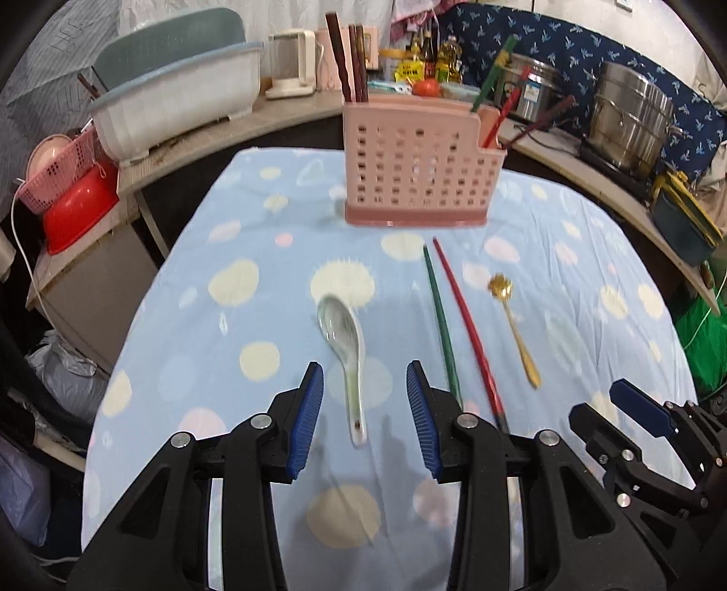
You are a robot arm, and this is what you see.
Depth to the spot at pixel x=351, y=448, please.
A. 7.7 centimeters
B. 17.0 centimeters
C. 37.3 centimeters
B.

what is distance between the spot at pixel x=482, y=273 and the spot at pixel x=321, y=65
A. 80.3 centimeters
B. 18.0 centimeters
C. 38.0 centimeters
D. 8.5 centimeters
A.

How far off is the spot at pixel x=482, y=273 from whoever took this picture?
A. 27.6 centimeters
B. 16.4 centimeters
A.

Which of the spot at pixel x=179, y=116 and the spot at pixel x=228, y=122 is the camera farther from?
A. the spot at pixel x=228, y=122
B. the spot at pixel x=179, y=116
A.

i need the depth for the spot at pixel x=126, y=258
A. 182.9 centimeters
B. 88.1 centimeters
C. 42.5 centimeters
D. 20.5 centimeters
C.

